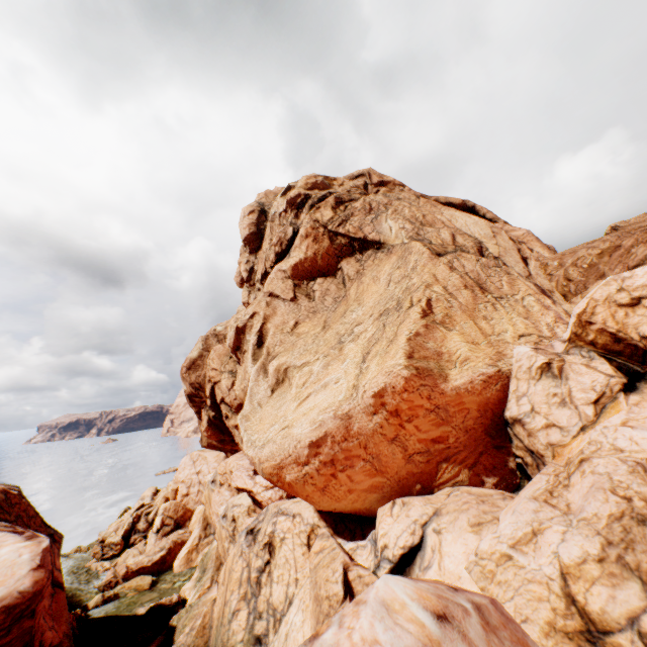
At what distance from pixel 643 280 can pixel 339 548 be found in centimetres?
1460

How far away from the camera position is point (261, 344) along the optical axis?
731 inches

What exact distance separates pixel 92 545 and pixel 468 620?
6059cm

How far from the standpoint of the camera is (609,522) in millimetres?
6730

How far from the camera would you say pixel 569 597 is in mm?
6242

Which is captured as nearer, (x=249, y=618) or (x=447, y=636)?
(x=447, y=636)

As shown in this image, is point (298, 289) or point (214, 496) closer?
point (298, 289)

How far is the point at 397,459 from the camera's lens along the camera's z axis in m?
12.9

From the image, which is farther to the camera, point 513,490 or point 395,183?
point 395,183

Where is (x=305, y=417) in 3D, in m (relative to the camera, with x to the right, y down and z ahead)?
(-0.72, 3.82, 13.20)

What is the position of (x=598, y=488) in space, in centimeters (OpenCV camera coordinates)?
(632, 379, 742)

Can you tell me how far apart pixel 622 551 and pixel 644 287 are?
29.7 feet

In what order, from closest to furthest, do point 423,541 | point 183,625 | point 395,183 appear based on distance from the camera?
1. point 423,541
2. point 183,625
3. point 395,183

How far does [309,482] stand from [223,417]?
522 inches

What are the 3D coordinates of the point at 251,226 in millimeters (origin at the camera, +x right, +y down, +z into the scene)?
(-5481, -7321, 24531)

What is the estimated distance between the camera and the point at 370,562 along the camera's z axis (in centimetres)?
1159

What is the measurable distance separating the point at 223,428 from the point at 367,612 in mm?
23088

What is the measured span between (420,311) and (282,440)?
8.23 meters

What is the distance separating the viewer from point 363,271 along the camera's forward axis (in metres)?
20.3

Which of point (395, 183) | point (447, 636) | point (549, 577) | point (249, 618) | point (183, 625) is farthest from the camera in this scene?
point (395, 183)

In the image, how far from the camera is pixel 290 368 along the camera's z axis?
15938 mm

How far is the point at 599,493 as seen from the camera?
7.32 metres

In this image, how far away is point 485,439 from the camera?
1335 centimetres
